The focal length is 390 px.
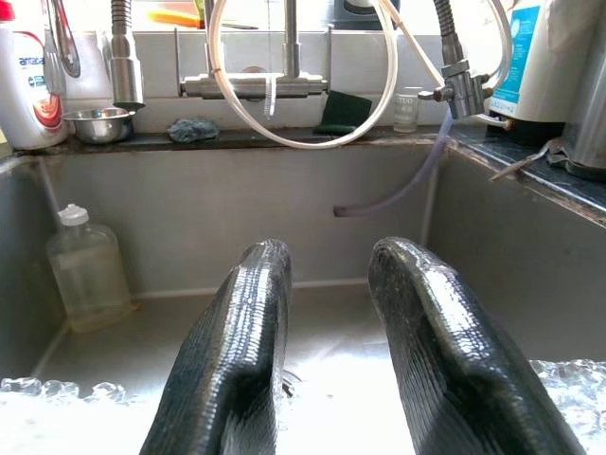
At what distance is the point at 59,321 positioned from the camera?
47.6 centimetres

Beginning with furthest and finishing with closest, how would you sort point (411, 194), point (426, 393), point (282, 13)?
point (411, 194)
point (282, 13)
point (426, 393)

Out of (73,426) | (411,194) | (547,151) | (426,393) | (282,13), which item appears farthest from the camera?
(411,194)

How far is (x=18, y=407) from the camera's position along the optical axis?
0.12 meters

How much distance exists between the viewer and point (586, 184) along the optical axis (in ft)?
1.09

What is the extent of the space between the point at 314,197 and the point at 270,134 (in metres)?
0.11

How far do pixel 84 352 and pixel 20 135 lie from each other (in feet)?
0.88

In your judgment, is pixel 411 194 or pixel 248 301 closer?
pixel 248 301

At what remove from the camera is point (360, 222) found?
0.55 m

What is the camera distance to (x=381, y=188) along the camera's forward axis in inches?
20.91

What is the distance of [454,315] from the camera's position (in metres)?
0.06

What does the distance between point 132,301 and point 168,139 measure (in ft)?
0.79

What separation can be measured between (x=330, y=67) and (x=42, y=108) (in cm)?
35.4

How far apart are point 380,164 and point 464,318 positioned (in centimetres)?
47.3

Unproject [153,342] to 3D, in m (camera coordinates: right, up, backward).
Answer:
(-0.196, -0.146, -0.479)

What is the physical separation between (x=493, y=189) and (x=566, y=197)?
9.0cm

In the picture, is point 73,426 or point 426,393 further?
point 73,426

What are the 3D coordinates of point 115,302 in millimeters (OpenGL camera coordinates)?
(-259, -101, -507)

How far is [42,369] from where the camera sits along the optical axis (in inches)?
17.07

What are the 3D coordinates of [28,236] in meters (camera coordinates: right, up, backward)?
(-0.322, -0.009, -0.430)

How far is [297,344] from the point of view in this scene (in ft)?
1.58

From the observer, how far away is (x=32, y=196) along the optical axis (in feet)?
1.45

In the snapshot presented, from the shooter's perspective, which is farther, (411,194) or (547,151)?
(411,194)
